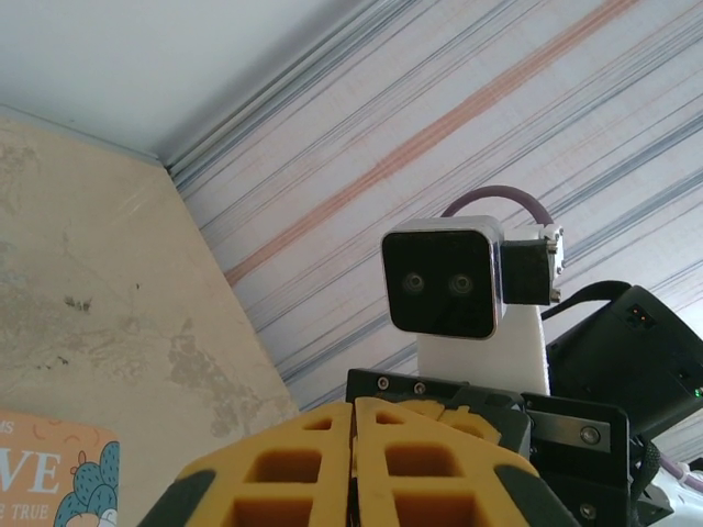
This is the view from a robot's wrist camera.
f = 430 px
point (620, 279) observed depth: 681 millimeters.
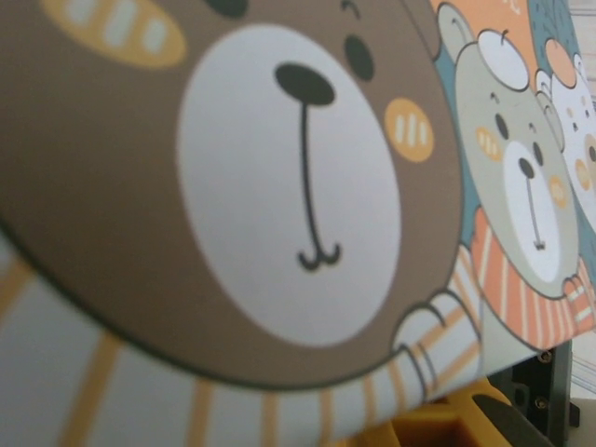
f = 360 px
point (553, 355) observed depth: 127 millimeters.
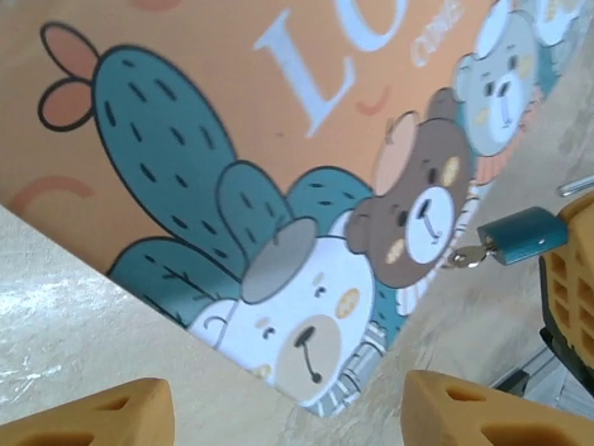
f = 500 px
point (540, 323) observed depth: 541 millimeters.
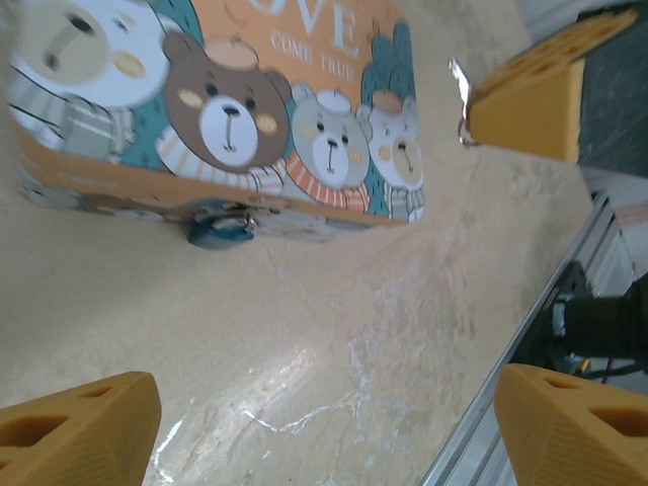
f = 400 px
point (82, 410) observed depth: 72 millimeters.
